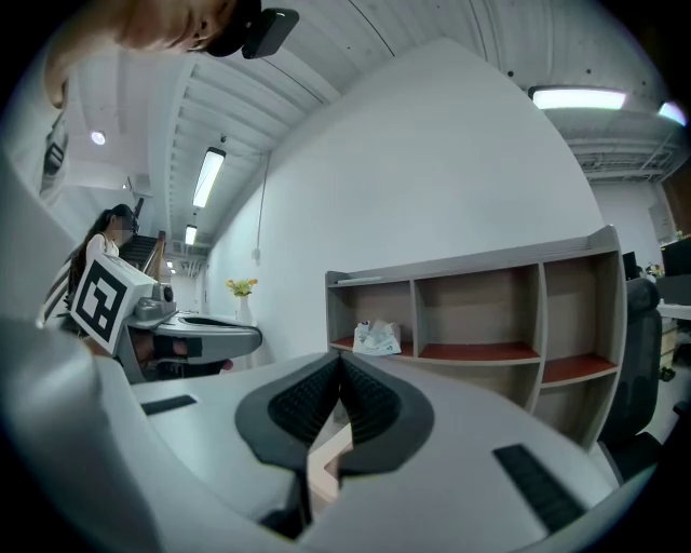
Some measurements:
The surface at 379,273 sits 59.7 cm from the camera.
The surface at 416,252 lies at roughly 52.7 cm from the camera.
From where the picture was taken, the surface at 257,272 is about 133.7 cm away.
